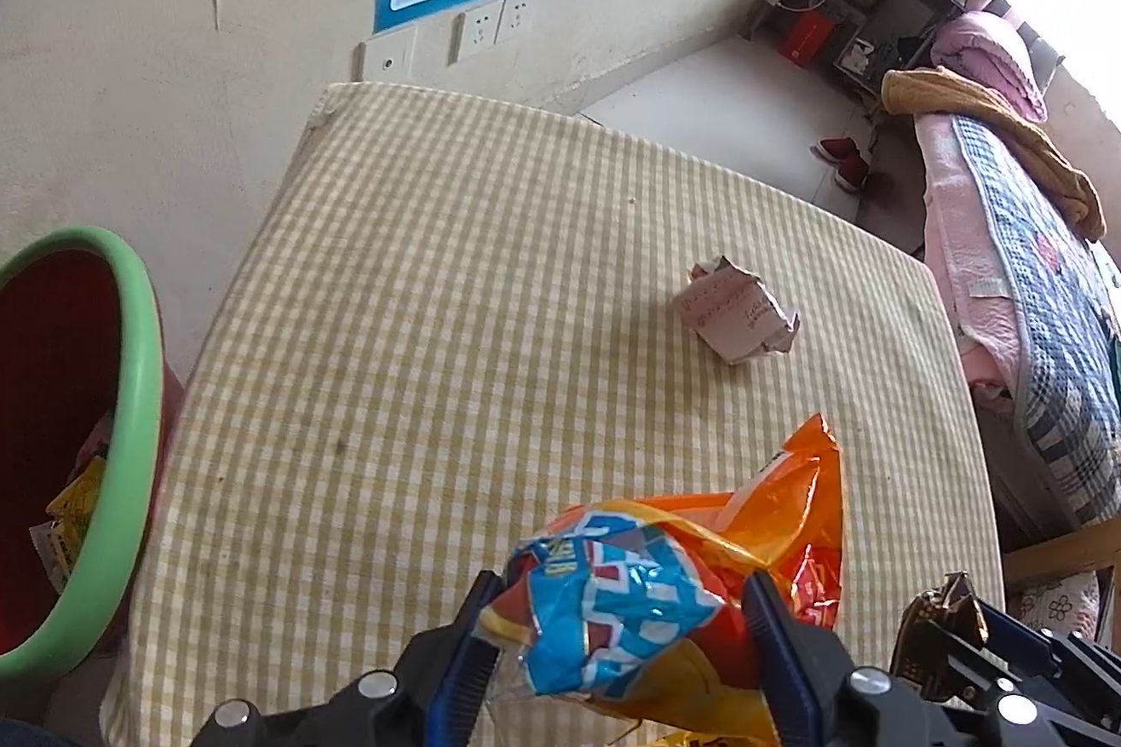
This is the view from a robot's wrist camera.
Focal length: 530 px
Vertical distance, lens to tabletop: 8.7 inches
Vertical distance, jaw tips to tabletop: 3.7 inches
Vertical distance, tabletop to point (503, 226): 0.0 inches
